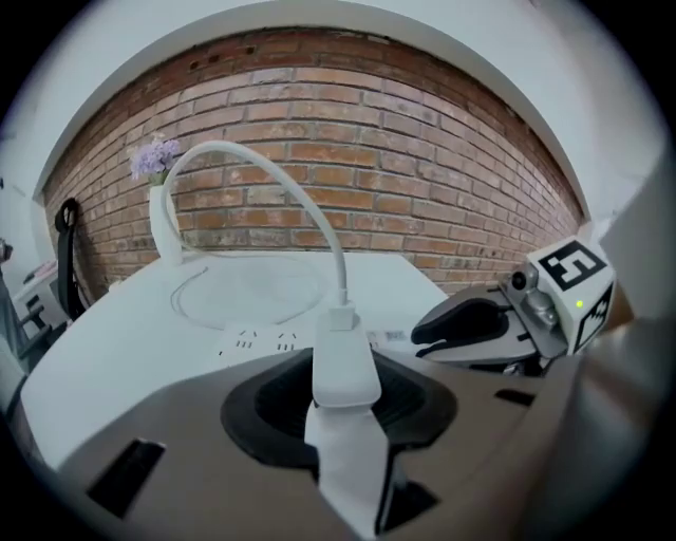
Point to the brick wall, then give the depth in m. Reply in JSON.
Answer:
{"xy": [401, 169], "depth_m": 0.403}

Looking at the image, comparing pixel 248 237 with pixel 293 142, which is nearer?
pixel 293 142

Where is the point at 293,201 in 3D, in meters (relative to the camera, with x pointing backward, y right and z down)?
(-0.412, -0.125, -0.190)

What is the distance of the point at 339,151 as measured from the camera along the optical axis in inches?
14.50

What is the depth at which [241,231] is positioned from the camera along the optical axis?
42.9cm

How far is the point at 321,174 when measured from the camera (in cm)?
39.1

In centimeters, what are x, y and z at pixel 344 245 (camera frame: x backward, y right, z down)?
(-48.7, 2.0, -7.5)

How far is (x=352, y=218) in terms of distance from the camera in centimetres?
45.3

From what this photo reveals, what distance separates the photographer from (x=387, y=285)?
1.076ft

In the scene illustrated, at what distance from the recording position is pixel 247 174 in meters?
0.36

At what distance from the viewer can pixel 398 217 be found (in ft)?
1.53

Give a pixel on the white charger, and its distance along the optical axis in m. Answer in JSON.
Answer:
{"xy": [342, 365], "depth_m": 0.084}

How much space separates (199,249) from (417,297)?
0.65m

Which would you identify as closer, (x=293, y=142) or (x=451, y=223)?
(x=293, y=142)

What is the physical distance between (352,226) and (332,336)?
0.41 meters

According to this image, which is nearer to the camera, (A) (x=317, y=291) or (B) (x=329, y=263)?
(A) (x=317, y=291)

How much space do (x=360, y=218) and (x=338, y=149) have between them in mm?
201

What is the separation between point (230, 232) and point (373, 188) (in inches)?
17.44

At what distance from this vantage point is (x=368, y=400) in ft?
0.22

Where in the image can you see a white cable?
[285,185]
